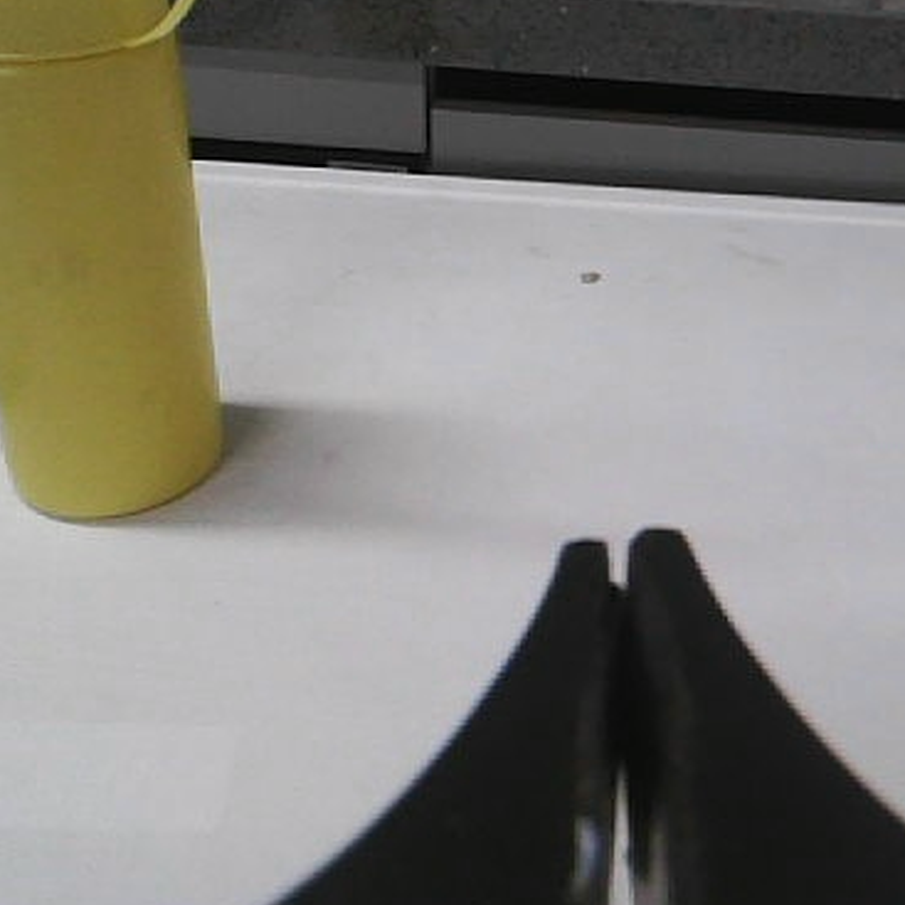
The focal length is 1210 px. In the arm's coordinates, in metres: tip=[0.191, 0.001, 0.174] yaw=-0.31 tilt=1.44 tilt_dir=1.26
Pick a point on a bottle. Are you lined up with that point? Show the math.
Bottle: at (40, 23)
Spot straight below the gripper: below the image
Error right in the image: about -0.142 m
Error up in the image: about 0.197 m
Image right, in the arm's axes = (cos(yaw), sin(yaw)) = (cos(-0.31), sin(-0.31)) = (0.952, -0.305)
Image up, in the arm's axes = (-sin(yaw), cos(yaw)) = (0.305, 0.952)
Move = error right * image right + error up * image up = -0.142 * (0.952, -0.305) + 0.197 * (0.305, 0.952) = (-0.075, 0.231) m
Goal = tip + move = (0.191, 0.001) + (-0.075, 0.231) = (0.116, 0.232) m
Distance to move = sqrt((-0.075)^2 + 0.231^2) = 0.243 m
Lined up (within 0.02 m)? 0.243 >= 0.02, so no
